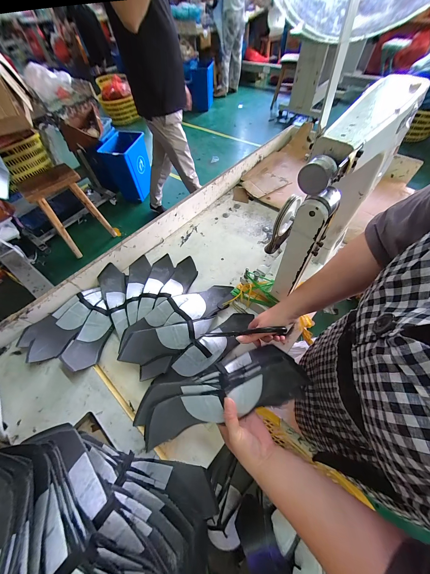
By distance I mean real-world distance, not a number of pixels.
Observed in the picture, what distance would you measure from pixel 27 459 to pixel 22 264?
1.39 meters

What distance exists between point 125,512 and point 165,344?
267 mm

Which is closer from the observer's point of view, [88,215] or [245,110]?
[88,215]

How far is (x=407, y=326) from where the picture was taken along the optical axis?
173mm

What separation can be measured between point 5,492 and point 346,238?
0.88m

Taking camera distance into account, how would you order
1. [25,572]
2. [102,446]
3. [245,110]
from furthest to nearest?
[245,110]
[102,446]
[25,572]

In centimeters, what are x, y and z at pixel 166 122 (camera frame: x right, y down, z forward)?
(-25.7, -86.7, 107.5)

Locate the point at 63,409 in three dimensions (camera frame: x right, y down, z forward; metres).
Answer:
(-0.321, 0.258, 0.431)

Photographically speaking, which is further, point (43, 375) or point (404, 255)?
point (43, 375)

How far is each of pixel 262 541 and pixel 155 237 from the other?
2.840ft

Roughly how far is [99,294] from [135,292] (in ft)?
0.35

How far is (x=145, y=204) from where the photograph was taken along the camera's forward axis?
1742 millimetres

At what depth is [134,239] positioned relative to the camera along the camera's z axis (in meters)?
0.61

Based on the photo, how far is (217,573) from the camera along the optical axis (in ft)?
1.87

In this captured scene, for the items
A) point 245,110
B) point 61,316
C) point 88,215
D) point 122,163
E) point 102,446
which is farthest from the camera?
point 245,110

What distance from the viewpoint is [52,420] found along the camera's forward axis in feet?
1.38

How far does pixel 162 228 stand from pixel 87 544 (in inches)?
25.95

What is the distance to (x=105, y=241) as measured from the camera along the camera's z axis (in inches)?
63.16

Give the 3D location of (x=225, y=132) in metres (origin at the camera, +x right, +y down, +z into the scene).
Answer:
(0.108, -1.519, 2.013)

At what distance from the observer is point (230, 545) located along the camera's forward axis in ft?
1.71

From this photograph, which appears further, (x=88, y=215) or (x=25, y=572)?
(x=88, y=215)

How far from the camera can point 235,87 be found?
2008 millimetres

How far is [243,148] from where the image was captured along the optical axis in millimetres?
1947
